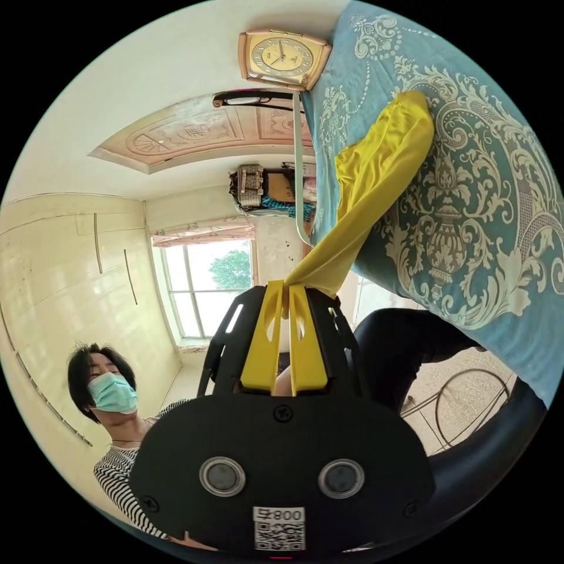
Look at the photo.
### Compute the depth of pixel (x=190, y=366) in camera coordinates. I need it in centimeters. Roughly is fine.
Roughly 345 cm

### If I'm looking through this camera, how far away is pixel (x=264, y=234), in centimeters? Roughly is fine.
Roughly 266 cm

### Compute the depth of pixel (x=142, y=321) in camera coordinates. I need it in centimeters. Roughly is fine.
Roughly 235 cm

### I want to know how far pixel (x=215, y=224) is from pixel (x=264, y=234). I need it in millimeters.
Roughly 826 mm

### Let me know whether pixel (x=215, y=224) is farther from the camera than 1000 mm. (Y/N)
Y

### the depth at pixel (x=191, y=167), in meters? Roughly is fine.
Roughly 1.48 m

